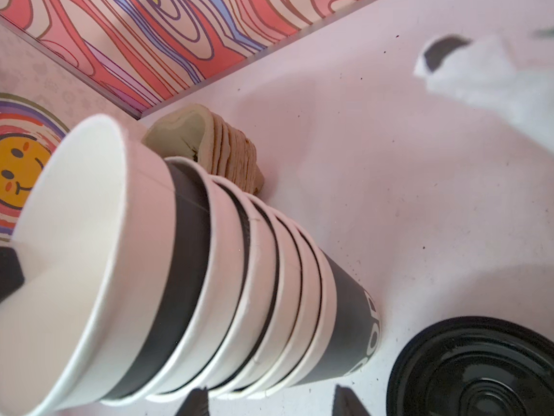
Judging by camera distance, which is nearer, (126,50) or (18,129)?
(18,129)

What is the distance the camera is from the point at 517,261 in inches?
8.05

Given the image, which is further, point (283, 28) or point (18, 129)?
point (283, 28)

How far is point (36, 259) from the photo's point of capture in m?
0.132

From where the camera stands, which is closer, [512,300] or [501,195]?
[512,300]

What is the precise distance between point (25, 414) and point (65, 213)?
0.074 m

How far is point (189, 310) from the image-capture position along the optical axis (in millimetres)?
99

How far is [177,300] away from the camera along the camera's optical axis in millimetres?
94

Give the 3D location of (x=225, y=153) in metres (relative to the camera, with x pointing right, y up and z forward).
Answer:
(-0.046, 0.044, 0.286)

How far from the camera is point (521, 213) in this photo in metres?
0.213

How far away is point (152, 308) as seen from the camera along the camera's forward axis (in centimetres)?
8.8

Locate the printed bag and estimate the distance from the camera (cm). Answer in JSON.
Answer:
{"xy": [17, 166], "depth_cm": 27.0}

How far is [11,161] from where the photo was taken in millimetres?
267

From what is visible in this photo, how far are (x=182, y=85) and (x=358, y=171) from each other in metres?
0.429

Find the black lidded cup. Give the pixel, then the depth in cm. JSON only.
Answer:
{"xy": [508, 413], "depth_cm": 15.6}

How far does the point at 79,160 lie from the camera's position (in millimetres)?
125

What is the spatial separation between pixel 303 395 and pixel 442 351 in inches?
4.88

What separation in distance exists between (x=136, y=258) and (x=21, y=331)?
0.075 metres

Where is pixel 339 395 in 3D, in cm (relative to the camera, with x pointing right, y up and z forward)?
(1.8, -4.9, 9.0)
